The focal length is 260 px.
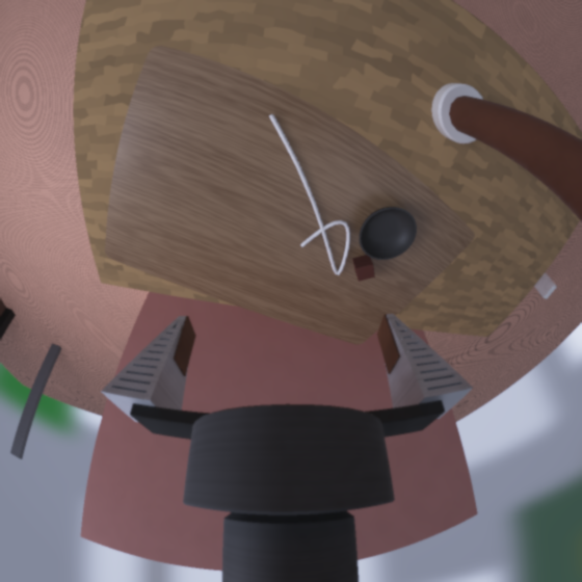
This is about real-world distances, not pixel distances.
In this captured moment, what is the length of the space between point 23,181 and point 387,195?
5.626 feet

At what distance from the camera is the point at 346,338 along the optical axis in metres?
0.599

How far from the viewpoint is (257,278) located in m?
0.461

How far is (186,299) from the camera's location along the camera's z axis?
2.713ft

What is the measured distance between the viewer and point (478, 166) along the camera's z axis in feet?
1.014

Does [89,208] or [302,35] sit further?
[89,208]

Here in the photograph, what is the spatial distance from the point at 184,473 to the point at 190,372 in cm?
27.5

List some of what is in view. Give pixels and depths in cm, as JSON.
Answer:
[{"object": "bowl", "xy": [388, 233], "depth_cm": 39.8}, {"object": "cube", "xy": [364, 267], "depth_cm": 41.3}]

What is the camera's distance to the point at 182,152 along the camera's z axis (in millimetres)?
299

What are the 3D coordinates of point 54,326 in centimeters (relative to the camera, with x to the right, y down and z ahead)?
(-210.5, 31.9, 162.3)

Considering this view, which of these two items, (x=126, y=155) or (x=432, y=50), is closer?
(x=432, y=50)

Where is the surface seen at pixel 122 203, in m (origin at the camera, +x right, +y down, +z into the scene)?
(-0.271, -0.141, 0.340)

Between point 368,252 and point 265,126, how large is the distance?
245 millimetres

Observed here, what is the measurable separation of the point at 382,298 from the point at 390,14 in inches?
19.53

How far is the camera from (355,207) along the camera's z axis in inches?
14.57

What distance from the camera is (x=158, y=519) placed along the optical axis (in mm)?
356

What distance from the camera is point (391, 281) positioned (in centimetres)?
47.7
